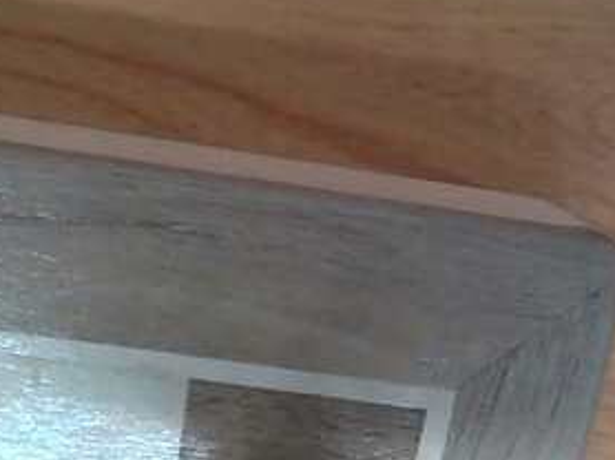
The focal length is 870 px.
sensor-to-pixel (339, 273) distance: 107 millimetres
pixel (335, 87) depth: 126 millimetres
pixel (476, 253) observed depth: 107 millimetres
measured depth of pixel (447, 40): 125 millimetres
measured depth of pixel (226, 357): 108 millimetres
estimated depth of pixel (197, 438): 110 millimetres
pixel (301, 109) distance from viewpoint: 126 millimetres
